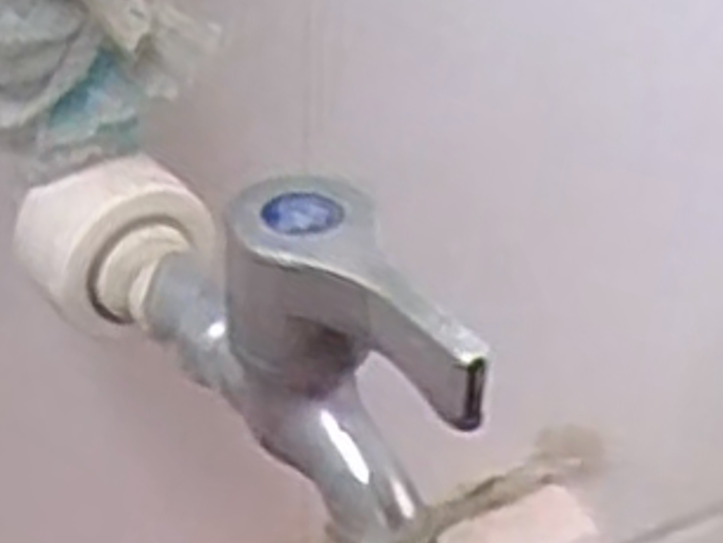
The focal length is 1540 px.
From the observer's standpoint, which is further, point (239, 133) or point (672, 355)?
point (672, 355)

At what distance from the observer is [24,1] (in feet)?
1.05

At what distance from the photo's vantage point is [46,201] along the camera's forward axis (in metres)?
0.36

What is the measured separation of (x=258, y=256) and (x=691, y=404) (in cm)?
43.4

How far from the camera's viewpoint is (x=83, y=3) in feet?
1.06

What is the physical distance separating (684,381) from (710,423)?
2.6cm

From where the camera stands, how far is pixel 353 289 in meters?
0.27

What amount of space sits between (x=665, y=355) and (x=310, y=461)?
0.38 meters

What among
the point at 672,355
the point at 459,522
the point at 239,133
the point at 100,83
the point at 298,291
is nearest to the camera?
the point at 298,291

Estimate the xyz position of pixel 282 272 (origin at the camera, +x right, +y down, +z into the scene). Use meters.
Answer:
(-0.014, 0.000, 0.279)

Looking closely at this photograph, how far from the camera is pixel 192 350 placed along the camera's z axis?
32.8cm

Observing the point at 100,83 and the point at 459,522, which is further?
the point at 459,522

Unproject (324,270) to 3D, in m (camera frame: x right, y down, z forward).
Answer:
(-0.007, 0.000, 0.274)

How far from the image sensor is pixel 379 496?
0.30 meters

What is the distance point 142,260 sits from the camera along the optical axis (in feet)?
1.13

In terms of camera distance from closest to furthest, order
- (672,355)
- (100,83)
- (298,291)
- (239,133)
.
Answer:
1. (298,291)
2. (100,83)
3. (239,133)
4. (672,355)

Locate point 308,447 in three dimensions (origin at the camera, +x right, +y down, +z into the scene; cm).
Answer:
(-1.0, 3.5, 30.3)

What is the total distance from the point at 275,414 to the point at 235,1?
147 mm

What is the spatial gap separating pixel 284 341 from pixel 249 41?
0.495 ft

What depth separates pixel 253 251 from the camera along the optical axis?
0.28m

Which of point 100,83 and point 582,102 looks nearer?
point 100,83

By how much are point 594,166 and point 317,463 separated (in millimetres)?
305

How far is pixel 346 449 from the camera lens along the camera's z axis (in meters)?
0.30
